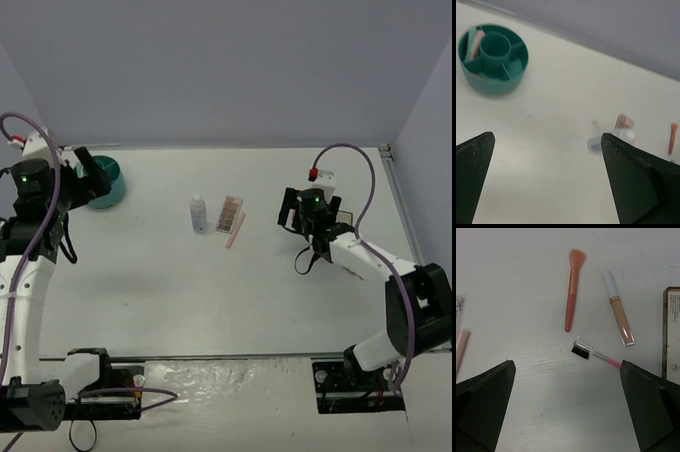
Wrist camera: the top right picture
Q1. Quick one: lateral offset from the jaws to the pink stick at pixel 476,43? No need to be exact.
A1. left: 17 cm

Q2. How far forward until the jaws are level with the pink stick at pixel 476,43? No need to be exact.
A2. 29 cm

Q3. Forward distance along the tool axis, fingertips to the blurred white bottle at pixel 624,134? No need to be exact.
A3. 13 cm

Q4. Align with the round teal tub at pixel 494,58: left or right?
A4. left

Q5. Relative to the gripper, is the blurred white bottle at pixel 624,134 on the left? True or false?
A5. false

